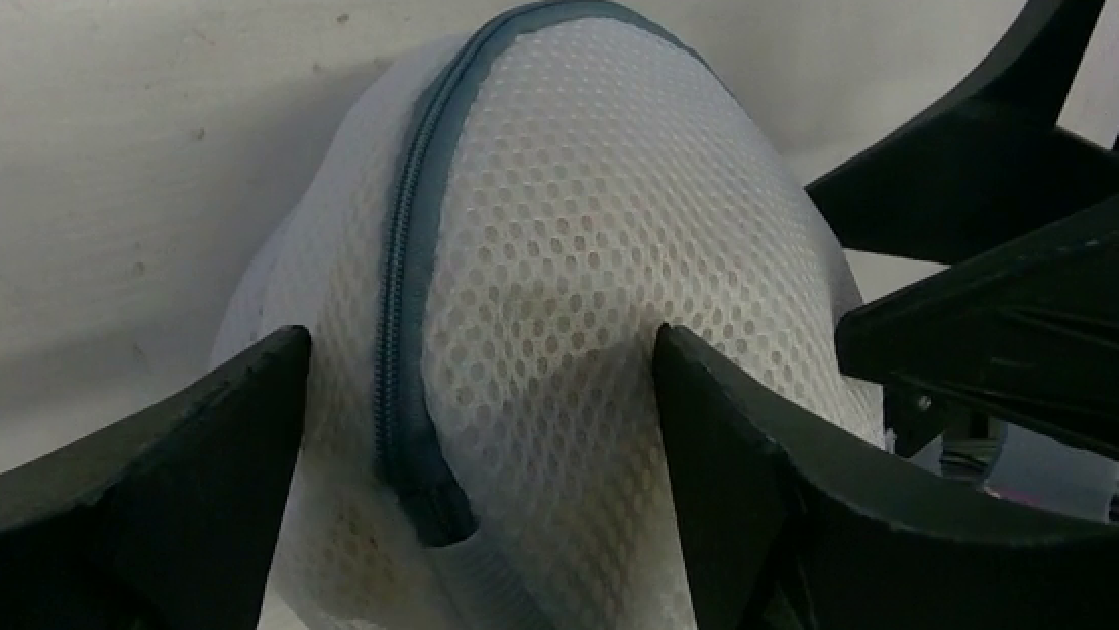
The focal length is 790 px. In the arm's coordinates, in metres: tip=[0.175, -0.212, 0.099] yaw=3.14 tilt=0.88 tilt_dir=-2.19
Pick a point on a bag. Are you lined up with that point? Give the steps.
Bag: pixel (574, 257)
Spot straight below the gripper: (492, 332)
Error right in the picture ≈ 0.009 m
Error up in the picture ≈ 0.016 m
Picture right, in the arm's axes = (cos(yaw), sin(yaw)) = (cos(3.14), sin(3.14)) = (-1.000, 0.002)
Picture up, in the arm's axes = (-sin(yaw), cos(yaw)) = (-0.002, -1.000)
Move = error right · picture right + error up · picture up = 0.009 · (-1.000, 0.002) + 0.016 · (-0.002, -1.000) = (-0.009, -0.016) m
New position = tip + move = (0.175, -0.212) + (-0.009, -0.016) = (0.166, -0.228) m
Distance to move = √((-0.009)² + (-0.016)²) = 0.018 m
Lined up (within 0.02 m)? 0.018 < 0.02, so yes
